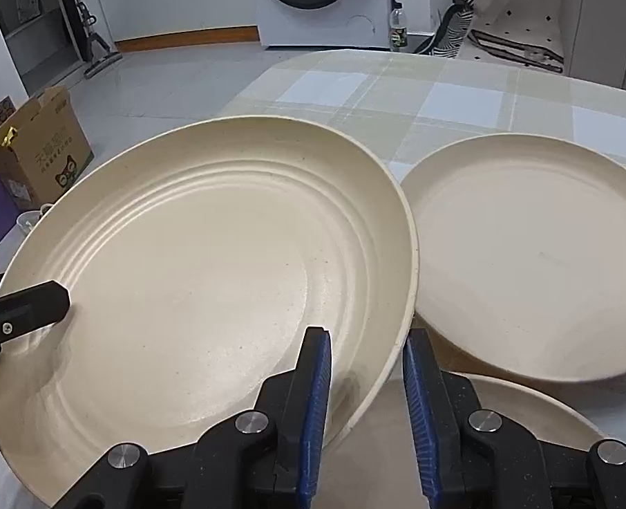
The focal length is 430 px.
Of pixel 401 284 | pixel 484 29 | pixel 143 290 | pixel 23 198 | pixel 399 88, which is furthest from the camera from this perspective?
pixel 484 29

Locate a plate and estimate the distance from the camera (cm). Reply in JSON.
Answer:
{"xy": [544, 258], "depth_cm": 21.9}

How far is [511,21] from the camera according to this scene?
1543mm

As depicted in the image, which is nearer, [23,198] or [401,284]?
[401,284]

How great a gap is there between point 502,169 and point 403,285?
0.591 feet

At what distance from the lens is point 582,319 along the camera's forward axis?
185 millimetres

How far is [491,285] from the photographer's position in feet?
0.709

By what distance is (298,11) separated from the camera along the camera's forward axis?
1.492 m

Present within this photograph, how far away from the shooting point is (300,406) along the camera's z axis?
0.086 m

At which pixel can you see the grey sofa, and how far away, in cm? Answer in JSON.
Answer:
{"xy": [620, 22], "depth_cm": 82.7}

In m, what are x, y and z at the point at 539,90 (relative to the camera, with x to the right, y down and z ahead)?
(0.208, -0.152, 0.331)

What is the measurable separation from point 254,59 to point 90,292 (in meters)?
1.677

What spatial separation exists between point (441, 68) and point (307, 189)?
0.892 ft

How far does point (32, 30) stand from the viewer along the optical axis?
2.348m

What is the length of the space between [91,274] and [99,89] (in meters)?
2.072

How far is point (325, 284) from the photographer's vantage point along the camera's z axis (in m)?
0.169

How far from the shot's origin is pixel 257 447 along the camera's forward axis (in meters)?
0.074

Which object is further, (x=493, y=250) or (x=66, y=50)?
(x=66, y=50)

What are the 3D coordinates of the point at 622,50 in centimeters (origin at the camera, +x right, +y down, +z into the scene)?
(88.7, -59.8, 88.3)
